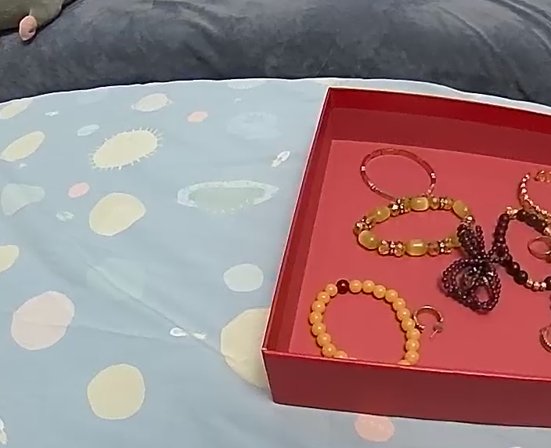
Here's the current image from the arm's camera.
Can you tell how far the surface at column 275, row 330 is from the camera in m? Just the number. Answer: 0.214
Is the surface at column 271, row 244 at a shallower depth than the surface at column 91, row 146? Yes or no? Answer: Yes.
What's the distance to the surface at column 55, row 10 from the camera position in m? Just the number. Answer: 0.954
Checking: how far is the surface at column 48, row 344 from my camera right now in m? Just the number. Answer: 0.264
Which is nearest the camera out of the surface at column 20, row 277 and the surface at column 343, row 344? Answer: surface at column 343, row 344
